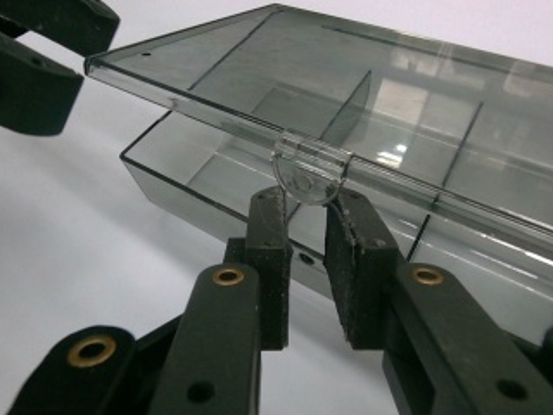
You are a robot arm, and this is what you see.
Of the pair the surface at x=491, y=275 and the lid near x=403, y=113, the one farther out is the lid near x=403, y=113.
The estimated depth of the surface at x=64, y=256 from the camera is 18.7 cm.
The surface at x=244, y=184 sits 19.8 cm from the camera.
